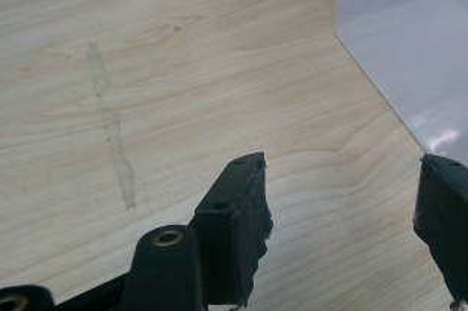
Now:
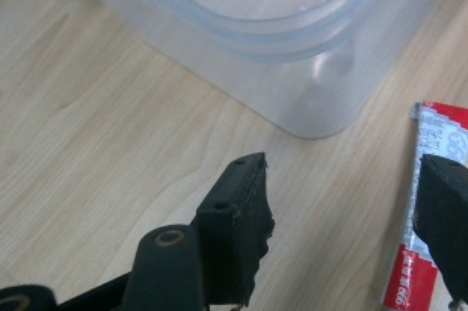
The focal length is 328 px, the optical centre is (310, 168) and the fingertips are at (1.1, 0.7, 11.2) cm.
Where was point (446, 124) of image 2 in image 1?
out of view
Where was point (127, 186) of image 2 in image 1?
[265, 132]
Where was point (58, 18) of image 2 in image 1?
out of view
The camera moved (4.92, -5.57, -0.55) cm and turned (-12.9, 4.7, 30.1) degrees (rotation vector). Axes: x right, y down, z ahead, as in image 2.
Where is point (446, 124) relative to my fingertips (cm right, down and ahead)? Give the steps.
Same point in image 1: out of view, so can't triangulate
Depth ≈ 17.3 cm
Right of the camera = (x - centre x) · depth / focal length = (446 - 310) · 17.3 / 328 = 7.2 cm
Down from the camera = (y - centre y) · depth / focal length = (124 - 168) · 17.3 / 328 = -2.3 cm
Offset = (right, down, depth) - fingertips = (7.2, -2.3, 17.3) - (1.1, 0.7, 11.2) = (6.1, -3.0, 6.1) cm
If I closed now, would that point be between the fingertips? no
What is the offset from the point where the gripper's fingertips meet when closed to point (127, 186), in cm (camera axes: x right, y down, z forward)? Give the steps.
Same point in image 1: (265, 132)
Lens distortion: small
Without the rotation = (265, 132) rotated by (12.9, -4.7, -30.1) degrees = (203, 93)
Parallax in y = 93 - 186 = -93 px
Pixels from centre = 93 - 168 = -75 px
Depth = (focal length · move down - pixels from centre · move ahead) / parallax = (328 · (-5.57) - (-75) · (-0.55)) / (-93) = (-1826.96 - 41.25) / (-93) = -1868.21 / (-93) = 20.1 cm
Right of the camera = (x - centre x) · depth / focal length = (127 - 310) · 20.1 / 328 = -11.2 cm
Down from the camera = (y - centre y) · depth / focal length = (186 - 168) · 20.1 / 328 = 1.1 cm
Offset = (right, down, depth) - fingertips = (-11.2, 1.1, 20.1) - (1.1, 0.7, 11.2) = (-12.3, 0.4, 8.9) cm
If I closed now, would that point be between the fingertips? no
